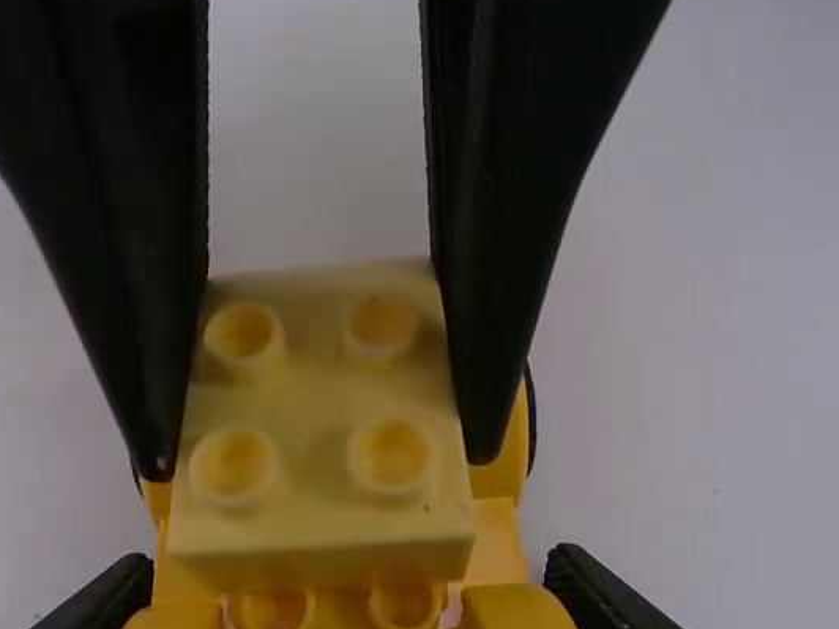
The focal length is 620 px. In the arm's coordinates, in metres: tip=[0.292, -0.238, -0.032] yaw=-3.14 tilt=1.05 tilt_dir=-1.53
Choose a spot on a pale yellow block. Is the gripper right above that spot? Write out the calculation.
Pale yellow block: pixel (311, 446)
Spot straight below the gripper: (351, 585)
Gap right in the image ≈ -0.002 m
Gap up in the image ≈ 0.007 m
Image right, in the arm's axes = (cos(yaw), sin(yaw)) = (cos(-3.14), sin(-3.14)) = (-1.000, -0.002)
Image up, in the arm's axes = (-sin(yaw), cos(yaw)) = (0.002, -1.000)
Move = gap right × image right + gap up × image up = -0.002 × (-1.000, -0.002) + 0.007 × (0.002, -1.000) = (0.002, -0.007) m
Target = tip + move = (0.292, -0.238) + (0.002, -0.007) = (0.294, -0.245) m
Distance to move = √(0.002² + (-0.007)²) = 0.007 m
Lined up (within 0.02 m)? 0.007 < 0.02, so yes
